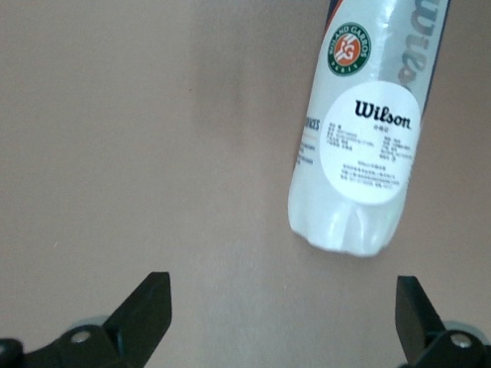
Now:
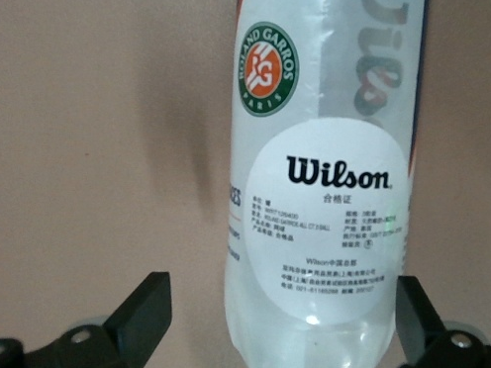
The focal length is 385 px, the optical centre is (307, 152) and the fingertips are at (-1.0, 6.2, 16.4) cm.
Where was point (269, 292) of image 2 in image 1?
[332, 180]
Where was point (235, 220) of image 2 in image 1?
[311, 139]
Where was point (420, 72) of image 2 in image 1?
[435, 64]
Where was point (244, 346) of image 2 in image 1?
[306, 219]
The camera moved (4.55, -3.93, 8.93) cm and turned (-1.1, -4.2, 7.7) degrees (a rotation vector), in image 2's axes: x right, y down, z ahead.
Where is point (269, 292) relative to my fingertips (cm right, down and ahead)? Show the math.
Same point in image 1: (332, 180)
Lens distortion: small
Corrected for the turn = (332, 180) rotated by (1.1, 4.2, -7.7) degrees = (363, 167)
Shift in y = 167 - 292 = -125 px
Pixels from centre = 167 - 152 = 15 px
Depth = (focal length · move down - pixels from centre · move ahead) / shift = (385 · (-3.93) - 15 · 8.93) / (-125) = (-1513.05 - 133.95) / (-125) = -1647 / (-125) = 13.2 cm
Right of the camera = (x - centre x) · depth / focal length = (269 - 307) · 13.2 / 385 = -1.3 cm
Down from the camera = (y - centre y) · depth / focal length = (292 - 152) · 13.2 / 385 = 4.8 cm
Offset = (right, down, depth) - fingertips = (-1.3, 4.8, 13.2) - (-1.0, 6.2, 16.4) = (-0.3, -1.4, -3.2) cm
Between the fingers? maybe
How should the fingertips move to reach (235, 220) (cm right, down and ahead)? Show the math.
Same point in image 1: (311, 139)
Lens distortion: small
Corrected for the turn = (311, 139) rotated by (1.1, 4.2, -7.7) degrees = (337, 129)
Shift in x = 337 - 235 = 102 px
Pixels from centre = 337 - 307 = 30 px
Depth = (focal length · move right - pixels from centre · move ahead) / shift = (385 · 4.55 - 30 · 8.93) / 102 = (1751.75 - 267.9) / 102 = 1483.85 / 102 = 14.5 cm
Right of the camera = (x - centre x) · depth / focal length = (235 - 307) · 14.5 / 385 = -2.7 cm
Down from the camera = (y - centre y) · depth / focal length = (220 - 152) · 14.5 / 385 = 2.6 cm
Offset = (right, down, depth) - fingertips = (-2.7, 2.6, 14.5) - (-1.0, 6.2, 16.4) = (-1.7, -3.6, -1.9) cm
Between the fingers? no
